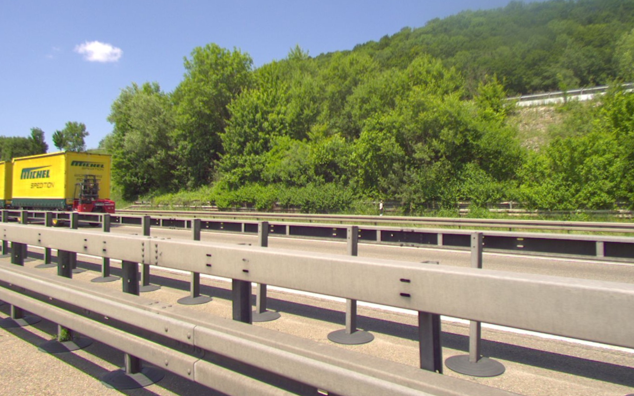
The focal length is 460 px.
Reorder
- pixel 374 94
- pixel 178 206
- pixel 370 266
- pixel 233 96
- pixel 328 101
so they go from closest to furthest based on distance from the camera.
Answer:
pixel 370 266, pixel 374 94, pixel 328 101, pixel 178 206, pixel 233 96

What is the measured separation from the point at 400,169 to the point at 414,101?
3.56 m

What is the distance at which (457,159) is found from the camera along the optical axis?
23.5m

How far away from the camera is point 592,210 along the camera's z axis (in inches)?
788

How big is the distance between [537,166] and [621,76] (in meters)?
7.60

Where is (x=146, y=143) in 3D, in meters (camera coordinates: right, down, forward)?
(-14.42, -4.49, 38.36)

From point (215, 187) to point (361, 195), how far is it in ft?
48.7

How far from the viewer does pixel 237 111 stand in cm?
3364

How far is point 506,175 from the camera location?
75.2 feet

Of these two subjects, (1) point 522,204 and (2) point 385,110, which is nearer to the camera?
(1) point 522,204

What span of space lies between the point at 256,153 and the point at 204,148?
677cm

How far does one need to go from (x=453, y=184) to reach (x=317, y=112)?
44.0 feet

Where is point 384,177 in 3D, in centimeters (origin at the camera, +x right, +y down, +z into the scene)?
(382, -118, 2657)

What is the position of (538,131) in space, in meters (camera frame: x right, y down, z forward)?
(13.71, -4.00, 29.17)

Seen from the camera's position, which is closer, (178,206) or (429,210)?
(429,210)

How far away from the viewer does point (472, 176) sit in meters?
22.9

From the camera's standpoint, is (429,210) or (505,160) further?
(429,210)

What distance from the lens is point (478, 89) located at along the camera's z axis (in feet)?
112

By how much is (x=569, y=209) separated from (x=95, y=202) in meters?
22.2

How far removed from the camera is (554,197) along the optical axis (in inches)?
821

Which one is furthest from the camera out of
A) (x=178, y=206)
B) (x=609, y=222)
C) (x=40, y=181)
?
(x=178, y=206)

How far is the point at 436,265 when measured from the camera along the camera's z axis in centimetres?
1045

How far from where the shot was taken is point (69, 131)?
77.2 m
